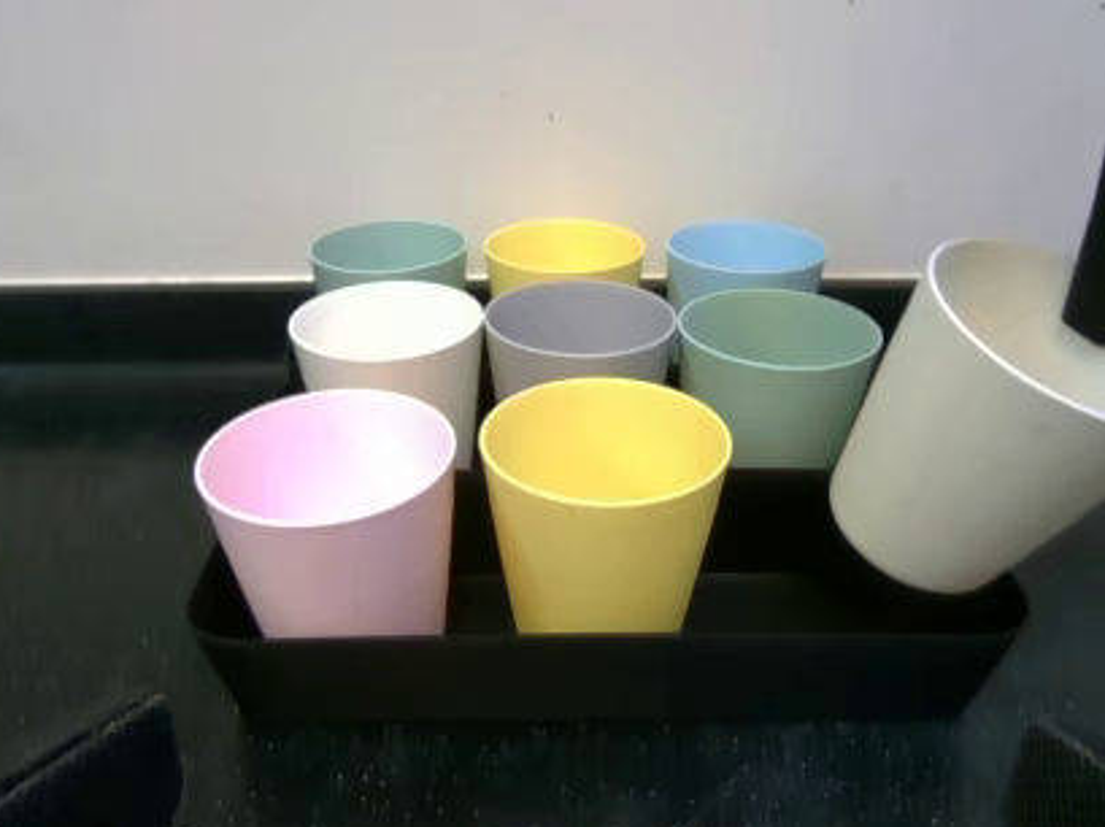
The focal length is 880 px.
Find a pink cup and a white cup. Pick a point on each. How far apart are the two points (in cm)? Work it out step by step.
Pink cup: pixel (322, 474), depth ≈ 29.2 cm
White cup: pixel (1017, 417), depth ≈ 20.6 cm
Gap in the image plane ≈ 18.6 cm
Depth gap = 29.2 - 20.6 = 8.6 cm
Distance = √(gap in the image plane² + depth gap²) = √(18.6² + 8.6²) = 20.5 cm
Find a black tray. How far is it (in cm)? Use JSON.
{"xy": [814, 644], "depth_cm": 25.6}
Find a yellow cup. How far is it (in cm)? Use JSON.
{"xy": [603, 447], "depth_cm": 29.7}
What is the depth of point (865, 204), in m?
0.452
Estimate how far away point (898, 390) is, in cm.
23.4
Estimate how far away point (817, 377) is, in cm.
30.6
